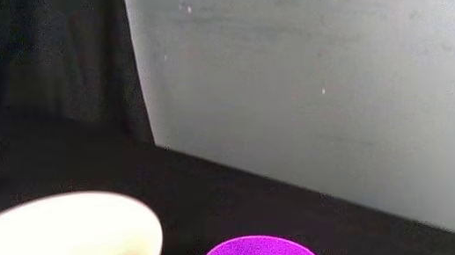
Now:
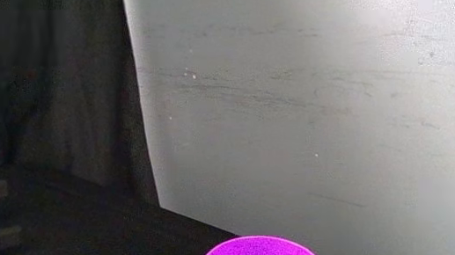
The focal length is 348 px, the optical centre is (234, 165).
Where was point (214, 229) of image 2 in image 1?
[210, 163]
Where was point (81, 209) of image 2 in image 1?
[70, 149]
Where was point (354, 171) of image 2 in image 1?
[364, 105]
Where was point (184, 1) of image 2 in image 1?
out of view
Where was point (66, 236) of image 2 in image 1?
[54, 175]
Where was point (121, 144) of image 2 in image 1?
[114, 88]
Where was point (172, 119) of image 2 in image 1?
[167, 59]
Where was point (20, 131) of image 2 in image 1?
[4, 73]
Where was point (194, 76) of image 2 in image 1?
[189, 9]
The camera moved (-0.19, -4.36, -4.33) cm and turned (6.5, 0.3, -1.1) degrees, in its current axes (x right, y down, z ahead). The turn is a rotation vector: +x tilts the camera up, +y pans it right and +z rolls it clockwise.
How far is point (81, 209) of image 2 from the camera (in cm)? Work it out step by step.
In image 1: (70, 149)
Lens distortion: small
Without the rotation = (70, 149) rotated by (-6.5, -0.3, 1.1) degrees = (68, 185)
Shift in y = 185 - 209 = -24 px
Pixels from centre = 185 - 165 = 20 px
Depth = (focal length * move down - pixels from centre * move ahead) / shift = (348 * (-4.36) - 20 * (-4.33)) / (-24) = (-1517.28 - (-86.6)) / (-24) = -1430.68 / (-24) = 59.6 cm
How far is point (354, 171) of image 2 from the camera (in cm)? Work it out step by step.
In image 1: (364, 105)
Lens distortion: small
Without the rotation = (364, 105) rotated by (-6.5, -0.3, 1.1) degrees = (361, 148)
Shift in y = 148 - 171 = -23 px
Pixels from centre = 148 - 165 = -17 px
Depth = (focal length * move down - pixels from centre * move ahead) / shift = (348 * (-4.36) - (-17) * (-4.33)) / (-23) = (-1517.28 - 73.61) / (-23) = -1590.89 / (-23) = 69.2 cm
